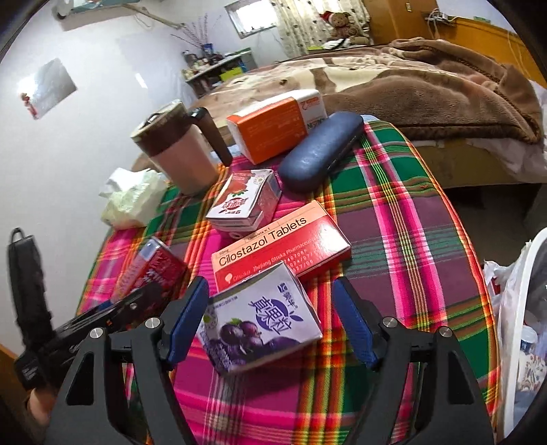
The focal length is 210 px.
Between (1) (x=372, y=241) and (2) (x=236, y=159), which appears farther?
(2) (x=236, y=159)

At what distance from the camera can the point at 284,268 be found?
11.5cm

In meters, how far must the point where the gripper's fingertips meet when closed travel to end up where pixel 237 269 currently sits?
0.05

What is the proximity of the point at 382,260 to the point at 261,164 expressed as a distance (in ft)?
0.66

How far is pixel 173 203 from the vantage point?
1.038ft

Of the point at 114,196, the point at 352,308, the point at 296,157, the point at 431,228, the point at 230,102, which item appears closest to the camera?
the point at 352,308

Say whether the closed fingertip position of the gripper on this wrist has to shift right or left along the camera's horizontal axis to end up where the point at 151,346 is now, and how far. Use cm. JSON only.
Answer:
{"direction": "left", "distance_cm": 4.5}

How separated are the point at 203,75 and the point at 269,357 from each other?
260.2 cm

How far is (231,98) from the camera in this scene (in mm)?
890

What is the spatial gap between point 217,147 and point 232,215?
119mm

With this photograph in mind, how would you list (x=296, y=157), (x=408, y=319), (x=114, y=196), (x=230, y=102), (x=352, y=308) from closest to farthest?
(x=352, y=308) < (x=408, y=319) < (x=296, y=157) < (x=114, y=196) < (x=230, y=102)

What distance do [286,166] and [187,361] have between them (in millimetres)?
217

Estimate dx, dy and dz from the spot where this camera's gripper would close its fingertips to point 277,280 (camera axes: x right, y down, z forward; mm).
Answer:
(4, -7, -15)

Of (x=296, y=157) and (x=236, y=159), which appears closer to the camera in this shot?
(x=296, y=157)

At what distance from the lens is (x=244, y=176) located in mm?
223

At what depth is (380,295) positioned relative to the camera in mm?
128

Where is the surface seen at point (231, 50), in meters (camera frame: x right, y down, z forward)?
(-0.437, -2.092, 1.823)

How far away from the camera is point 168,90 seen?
62.72 inches

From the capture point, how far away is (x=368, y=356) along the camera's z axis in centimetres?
6.3

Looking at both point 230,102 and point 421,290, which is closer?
point 421,290

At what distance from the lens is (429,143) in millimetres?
362

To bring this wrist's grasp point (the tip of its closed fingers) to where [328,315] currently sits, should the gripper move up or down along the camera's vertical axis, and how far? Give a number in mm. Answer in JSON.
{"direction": "down", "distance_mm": 26}

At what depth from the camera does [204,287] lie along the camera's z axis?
0.364 ft

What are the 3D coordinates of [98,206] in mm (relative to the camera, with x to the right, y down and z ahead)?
(-1099, -135, 1032)

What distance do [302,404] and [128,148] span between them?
5.643 ft

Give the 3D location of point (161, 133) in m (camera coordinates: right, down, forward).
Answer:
(-0.132, -0.115, 0.218)

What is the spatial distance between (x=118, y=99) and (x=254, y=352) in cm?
184.7
